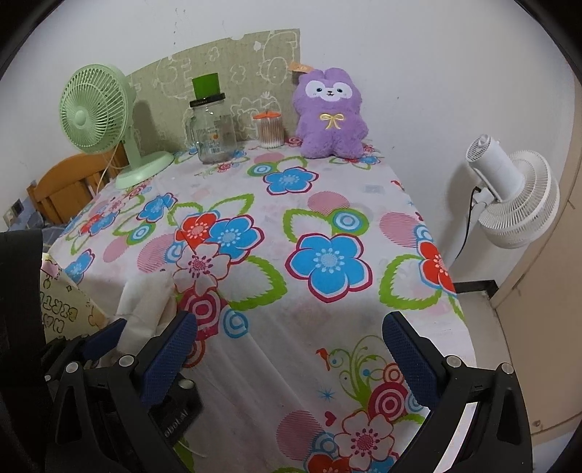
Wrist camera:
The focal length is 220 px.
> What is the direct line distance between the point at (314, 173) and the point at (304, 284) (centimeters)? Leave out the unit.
21.6
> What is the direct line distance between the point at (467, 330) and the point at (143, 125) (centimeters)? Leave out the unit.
79.1
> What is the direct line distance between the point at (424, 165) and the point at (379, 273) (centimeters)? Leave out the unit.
49.8
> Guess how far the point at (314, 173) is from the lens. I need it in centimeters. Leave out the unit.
34.4
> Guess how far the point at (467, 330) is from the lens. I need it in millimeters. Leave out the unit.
139
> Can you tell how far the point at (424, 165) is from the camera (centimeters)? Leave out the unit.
50.7
